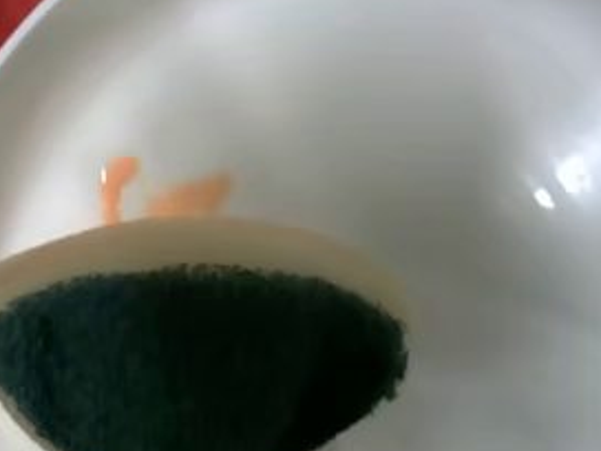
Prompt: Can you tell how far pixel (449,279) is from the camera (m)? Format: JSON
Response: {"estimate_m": 0.16}

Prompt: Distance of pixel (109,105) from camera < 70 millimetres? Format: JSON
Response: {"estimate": false}

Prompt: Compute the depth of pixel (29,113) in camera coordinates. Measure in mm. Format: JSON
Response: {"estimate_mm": 120}

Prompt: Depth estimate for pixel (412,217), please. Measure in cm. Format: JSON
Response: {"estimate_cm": 15}

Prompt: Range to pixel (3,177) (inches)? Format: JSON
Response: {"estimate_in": 5}

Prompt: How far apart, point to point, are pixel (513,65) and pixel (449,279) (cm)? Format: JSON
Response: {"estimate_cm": 5}

